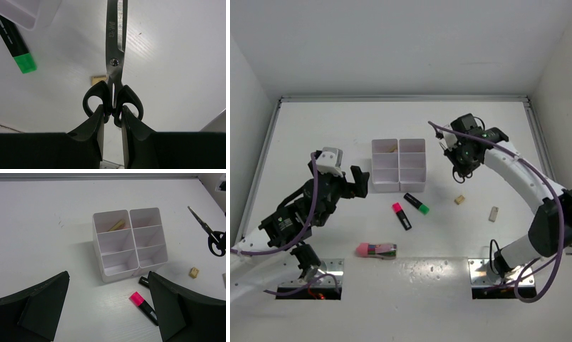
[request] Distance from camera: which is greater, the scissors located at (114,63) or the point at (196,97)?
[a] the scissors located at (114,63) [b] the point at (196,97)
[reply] [b]
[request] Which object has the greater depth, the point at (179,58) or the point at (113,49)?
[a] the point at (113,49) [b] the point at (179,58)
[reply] [b]
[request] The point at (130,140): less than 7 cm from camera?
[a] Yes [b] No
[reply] [a]
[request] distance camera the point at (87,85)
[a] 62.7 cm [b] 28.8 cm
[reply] [b]
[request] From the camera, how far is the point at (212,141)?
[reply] 3.3 cm.
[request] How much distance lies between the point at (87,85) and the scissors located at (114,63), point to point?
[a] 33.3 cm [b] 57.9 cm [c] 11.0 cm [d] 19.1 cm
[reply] [d]
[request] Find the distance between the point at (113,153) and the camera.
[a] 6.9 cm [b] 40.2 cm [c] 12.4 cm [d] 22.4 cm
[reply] [b]
